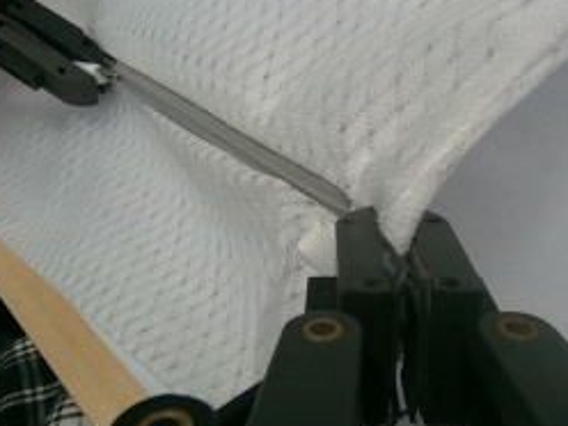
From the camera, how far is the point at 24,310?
0.236 metres

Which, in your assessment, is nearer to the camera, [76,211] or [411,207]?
[411,207]

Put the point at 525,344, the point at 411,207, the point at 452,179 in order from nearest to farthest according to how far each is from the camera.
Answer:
the point at 525,344, the point at 411,207, the point at 452,179

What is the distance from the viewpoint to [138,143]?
8.80 inches

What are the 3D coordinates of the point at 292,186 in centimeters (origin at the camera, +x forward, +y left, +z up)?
(16.7, -0.3, 0.9)

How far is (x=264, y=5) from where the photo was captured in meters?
0.205

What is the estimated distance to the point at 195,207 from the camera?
7.70 inches

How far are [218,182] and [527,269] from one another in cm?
11.1

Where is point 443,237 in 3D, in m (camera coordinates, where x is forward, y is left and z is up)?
(0.094, -0.031, -0.005)

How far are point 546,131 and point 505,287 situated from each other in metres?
0.051

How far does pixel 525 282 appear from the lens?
0.137m

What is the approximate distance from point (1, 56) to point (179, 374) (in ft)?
0.456

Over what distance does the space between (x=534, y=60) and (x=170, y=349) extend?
148 mm

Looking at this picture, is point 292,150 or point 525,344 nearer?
point 525,344

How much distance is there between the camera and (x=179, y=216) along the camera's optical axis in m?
0.199

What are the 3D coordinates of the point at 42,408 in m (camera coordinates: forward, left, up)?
(0.273, 0.125, -0.103)

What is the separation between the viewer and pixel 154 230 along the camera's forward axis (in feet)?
0.664

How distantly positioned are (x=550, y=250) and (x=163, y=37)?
0.171 metres

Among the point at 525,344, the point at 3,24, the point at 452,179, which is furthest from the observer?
the point at 3,24

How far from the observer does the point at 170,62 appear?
21.0cm

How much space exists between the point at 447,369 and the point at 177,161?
0.508 feet

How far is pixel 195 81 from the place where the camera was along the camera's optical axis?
205mm
